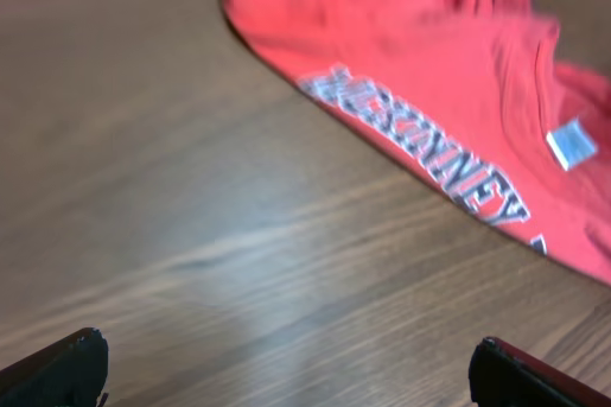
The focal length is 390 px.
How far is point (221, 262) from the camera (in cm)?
26.6
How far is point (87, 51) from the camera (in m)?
0.291
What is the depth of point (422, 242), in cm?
29.6
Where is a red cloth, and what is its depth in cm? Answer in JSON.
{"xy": [434, 71], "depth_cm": 34.1}
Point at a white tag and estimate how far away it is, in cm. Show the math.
Pixel: (571, 142)
Edge pixels: (561, 127), (581, 161)
Span in the image = sqrt((581 - 561)^2 + (161 - 127)^2) = 39 px
True span ≈ 3.3 cm
Depth = focal length * true span / span in the image = 390 * 3.3 / 39 = 33.0 cm
